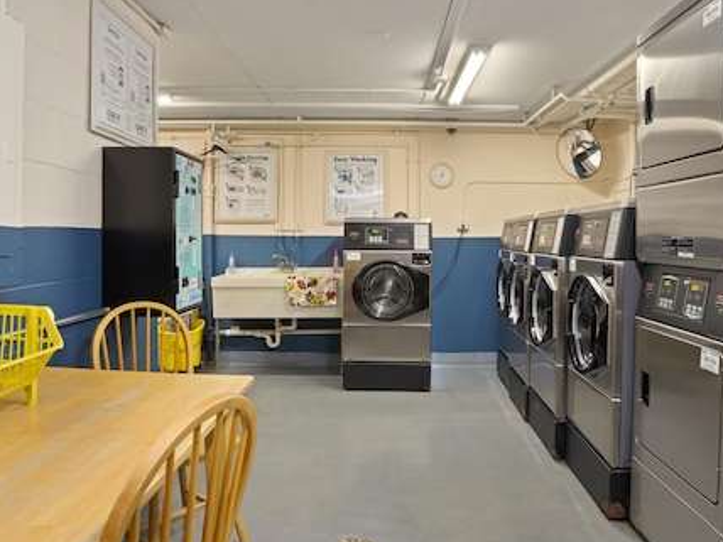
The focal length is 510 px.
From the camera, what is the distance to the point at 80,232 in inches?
100

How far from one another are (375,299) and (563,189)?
250 centimetres

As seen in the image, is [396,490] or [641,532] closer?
[641,532]

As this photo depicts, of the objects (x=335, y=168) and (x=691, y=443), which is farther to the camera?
(x=335, y=168)

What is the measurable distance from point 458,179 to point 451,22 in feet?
8.39

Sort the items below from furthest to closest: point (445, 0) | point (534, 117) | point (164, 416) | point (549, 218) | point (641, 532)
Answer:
point (534, 117) > point (549, 218) > point (445, 0) > point (641, 532) > point (164, 416)

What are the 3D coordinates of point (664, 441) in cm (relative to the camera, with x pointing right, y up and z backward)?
(122, -68, -201)

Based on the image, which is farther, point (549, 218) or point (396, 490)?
point (549, 218)

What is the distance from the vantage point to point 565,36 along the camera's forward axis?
3131mm

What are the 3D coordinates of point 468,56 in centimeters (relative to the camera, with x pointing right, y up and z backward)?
(76, 151, -343)

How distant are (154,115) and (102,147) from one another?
24.3 inches

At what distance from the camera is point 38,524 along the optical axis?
0.96 meters

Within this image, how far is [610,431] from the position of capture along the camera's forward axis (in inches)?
92.6

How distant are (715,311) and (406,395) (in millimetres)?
2962

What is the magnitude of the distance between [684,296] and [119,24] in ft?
10.1

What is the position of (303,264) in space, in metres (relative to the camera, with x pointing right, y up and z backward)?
(-0.61, 0.09, -5.52)

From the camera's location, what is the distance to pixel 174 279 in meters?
2.70

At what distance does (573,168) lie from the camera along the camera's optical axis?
5.19 meters

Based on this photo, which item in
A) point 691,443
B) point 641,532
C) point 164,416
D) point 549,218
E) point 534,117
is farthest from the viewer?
point 534,117

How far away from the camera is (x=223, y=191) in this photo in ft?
17.8

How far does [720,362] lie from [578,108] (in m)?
3.60

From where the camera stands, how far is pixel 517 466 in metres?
3.00

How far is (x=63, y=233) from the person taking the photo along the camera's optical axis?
7.94 feet
